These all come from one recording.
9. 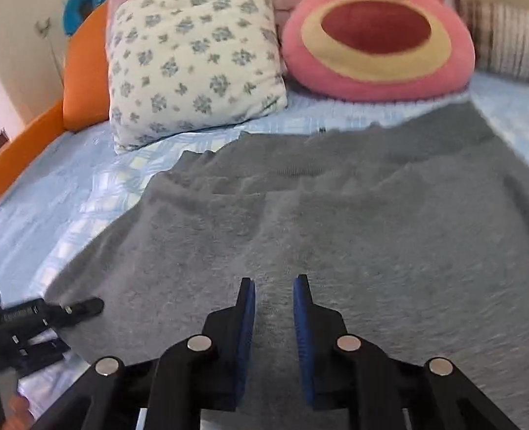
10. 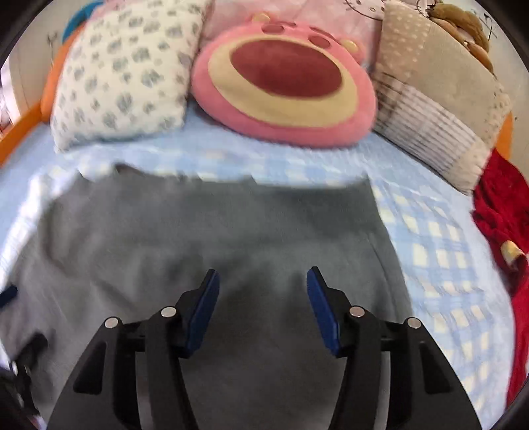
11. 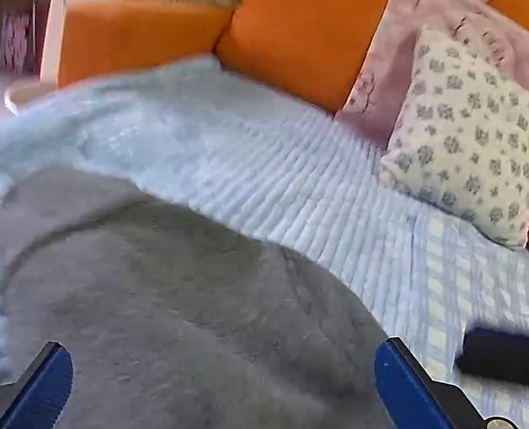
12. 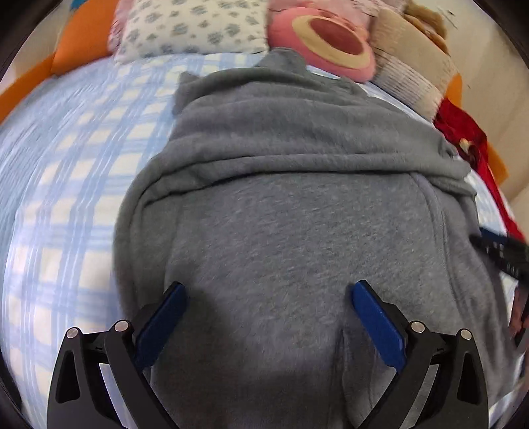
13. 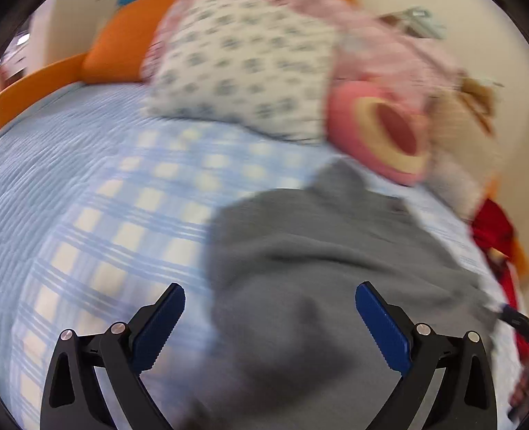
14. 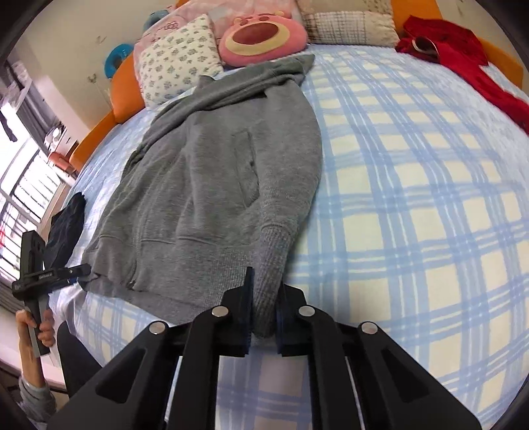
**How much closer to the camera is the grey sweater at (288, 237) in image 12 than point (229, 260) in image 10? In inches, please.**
1.8

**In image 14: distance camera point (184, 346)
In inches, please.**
2.5

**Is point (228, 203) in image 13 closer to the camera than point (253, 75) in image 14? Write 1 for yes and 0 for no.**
1

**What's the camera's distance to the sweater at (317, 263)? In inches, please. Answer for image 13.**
7.0

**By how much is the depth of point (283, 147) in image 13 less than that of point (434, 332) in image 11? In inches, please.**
5.4

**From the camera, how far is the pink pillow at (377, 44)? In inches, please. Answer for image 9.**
15.0

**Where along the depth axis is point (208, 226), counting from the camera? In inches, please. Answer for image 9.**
10.3

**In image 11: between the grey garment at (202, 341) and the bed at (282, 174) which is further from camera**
bed

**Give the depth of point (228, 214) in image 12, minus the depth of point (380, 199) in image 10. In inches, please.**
-5.4

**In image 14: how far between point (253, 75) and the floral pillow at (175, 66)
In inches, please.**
21.7

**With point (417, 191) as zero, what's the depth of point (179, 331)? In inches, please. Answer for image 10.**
-9.0

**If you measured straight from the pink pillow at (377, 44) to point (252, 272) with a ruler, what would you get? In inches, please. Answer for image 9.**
15.2

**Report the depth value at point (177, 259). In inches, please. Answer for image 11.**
9.3

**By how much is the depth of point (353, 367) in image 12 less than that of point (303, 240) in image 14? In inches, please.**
2.7

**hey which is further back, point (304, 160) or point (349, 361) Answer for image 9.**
point (304, 160)

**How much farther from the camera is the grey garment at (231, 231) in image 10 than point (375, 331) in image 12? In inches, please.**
4.2

